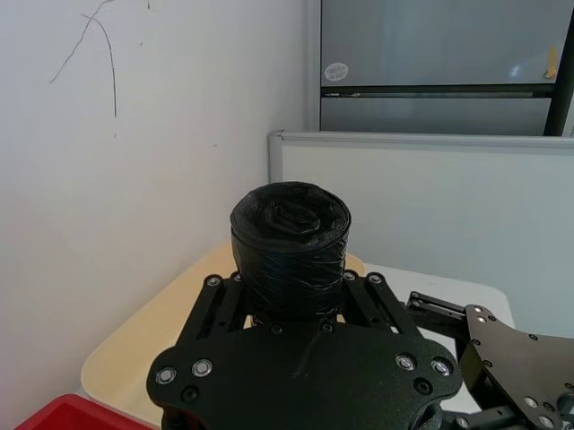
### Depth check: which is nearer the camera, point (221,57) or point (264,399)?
point (264,399)

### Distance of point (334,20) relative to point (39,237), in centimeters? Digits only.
83.5

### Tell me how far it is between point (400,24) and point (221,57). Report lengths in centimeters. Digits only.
50.8

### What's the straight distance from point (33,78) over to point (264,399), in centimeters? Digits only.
37.8

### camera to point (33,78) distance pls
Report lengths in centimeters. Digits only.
33.6

